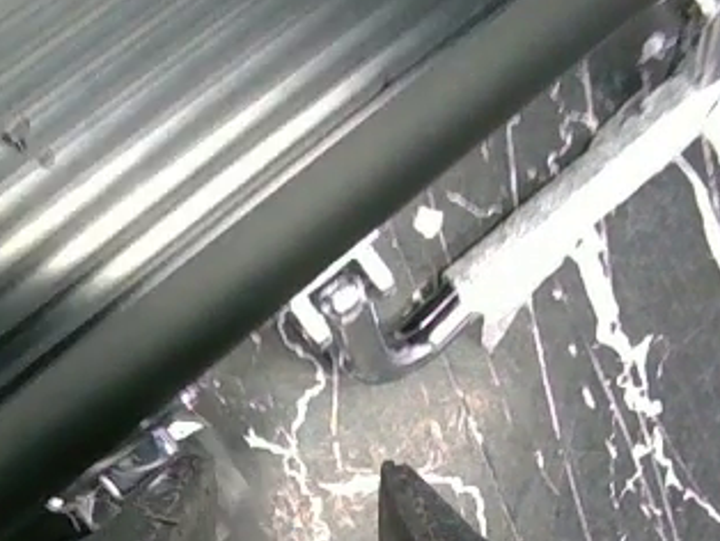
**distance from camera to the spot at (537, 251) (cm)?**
That's 19.7 centimetres.

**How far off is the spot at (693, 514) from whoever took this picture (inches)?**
Around 8.7 inches.

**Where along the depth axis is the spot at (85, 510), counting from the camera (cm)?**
Close to 14.4 centimetres.

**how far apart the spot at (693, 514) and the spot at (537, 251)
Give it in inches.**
I get 3.2 inches.

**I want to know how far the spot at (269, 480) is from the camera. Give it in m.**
The depth is 0.185 metres.

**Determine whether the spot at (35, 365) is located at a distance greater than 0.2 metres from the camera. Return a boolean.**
False

